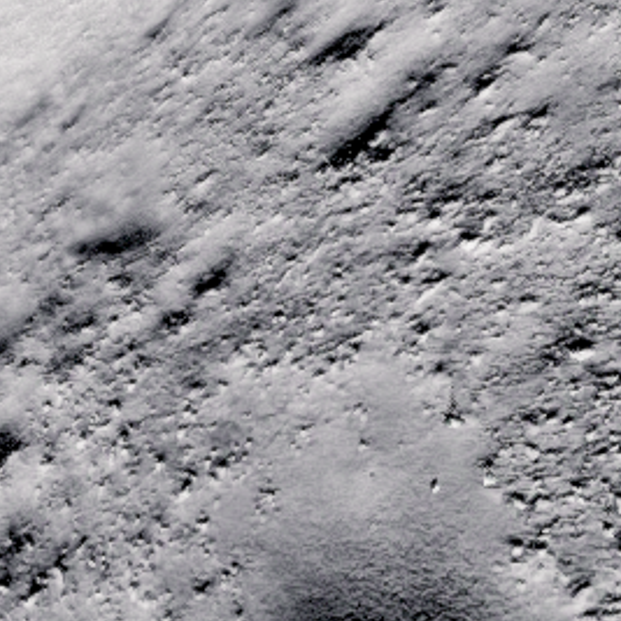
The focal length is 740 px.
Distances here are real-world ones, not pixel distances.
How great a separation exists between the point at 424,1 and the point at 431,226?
1.97 metres

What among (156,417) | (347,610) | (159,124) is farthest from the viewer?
(159,124)

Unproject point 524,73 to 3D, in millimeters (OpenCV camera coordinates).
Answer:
(1144, -1329, 4320)

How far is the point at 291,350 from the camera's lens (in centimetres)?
437

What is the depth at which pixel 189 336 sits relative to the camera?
198 inches

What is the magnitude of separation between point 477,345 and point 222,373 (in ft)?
5.47

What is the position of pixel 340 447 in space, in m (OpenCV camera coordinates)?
(0.12, 0.67, 3.79)

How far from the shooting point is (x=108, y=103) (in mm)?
7818

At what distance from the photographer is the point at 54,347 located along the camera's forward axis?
5939 millimetres

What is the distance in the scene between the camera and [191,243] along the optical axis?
555cm

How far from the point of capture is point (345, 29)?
568 cm

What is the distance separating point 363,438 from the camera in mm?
3741

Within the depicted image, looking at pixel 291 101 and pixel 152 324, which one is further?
pixel 291 101

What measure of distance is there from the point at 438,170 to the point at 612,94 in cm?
94

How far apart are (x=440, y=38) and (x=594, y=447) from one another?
117 inches

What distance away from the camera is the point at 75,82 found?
874cm

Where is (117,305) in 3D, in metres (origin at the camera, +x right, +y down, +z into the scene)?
(-1.55, -0.04, 5.71)

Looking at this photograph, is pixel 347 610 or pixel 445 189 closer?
pixel 347 610

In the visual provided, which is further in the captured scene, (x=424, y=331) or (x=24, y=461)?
(x=24, y=461)

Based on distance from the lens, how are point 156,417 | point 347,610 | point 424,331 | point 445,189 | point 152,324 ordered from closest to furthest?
point 347,610 < point 424,331 < point 445,189 < point 156,417 < point 152,324

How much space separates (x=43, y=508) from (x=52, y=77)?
639cm

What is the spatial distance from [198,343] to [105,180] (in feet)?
9.03

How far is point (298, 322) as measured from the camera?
4463mm
